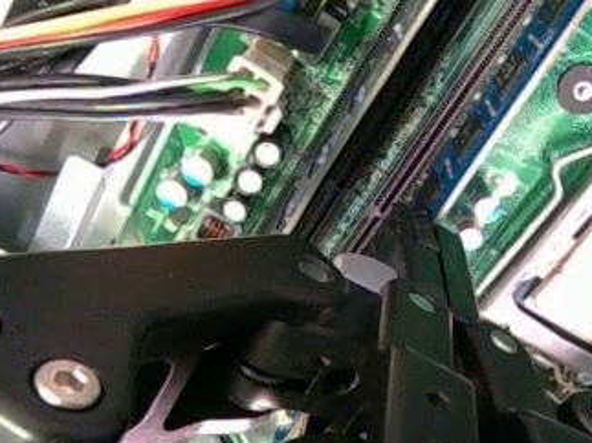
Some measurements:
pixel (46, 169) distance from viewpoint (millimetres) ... 218
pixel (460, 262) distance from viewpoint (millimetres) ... 150
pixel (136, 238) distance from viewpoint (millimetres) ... 208
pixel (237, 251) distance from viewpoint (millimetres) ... 115
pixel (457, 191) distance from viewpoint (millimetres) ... 185
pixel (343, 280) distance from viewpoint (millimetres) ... 122
